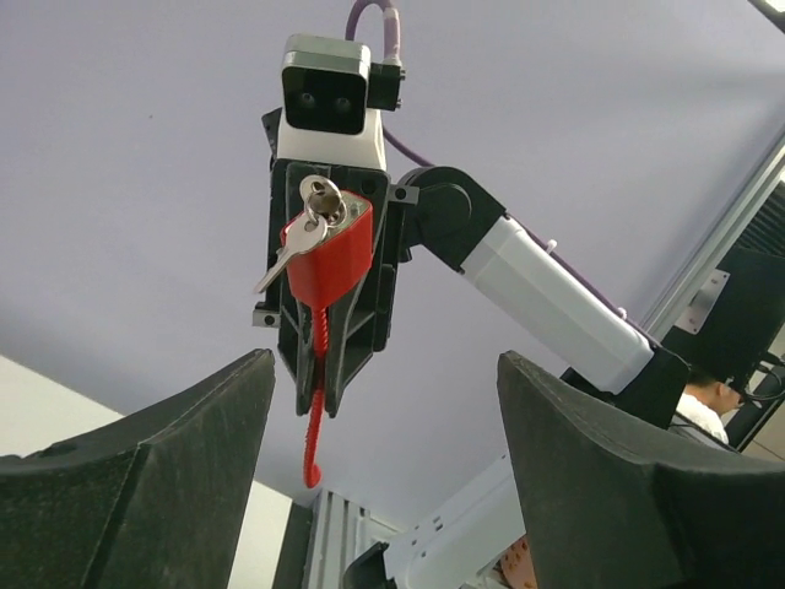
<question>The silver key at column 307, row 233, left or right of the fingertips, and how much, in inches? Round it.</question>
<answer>1 in to the left, approximately.</answer>
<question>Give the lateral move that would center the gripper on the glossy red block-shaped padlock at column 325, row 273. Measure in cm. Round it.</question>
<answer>2 cm to the left, approximately.</answer>
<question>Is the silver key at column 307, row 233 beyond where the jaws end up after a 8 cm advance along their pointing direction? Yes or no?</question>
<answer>no</answer>
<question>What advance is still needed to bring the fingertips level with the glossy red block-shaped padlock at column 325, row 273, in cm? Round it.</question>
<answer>Roughly 3 cm.</answer>
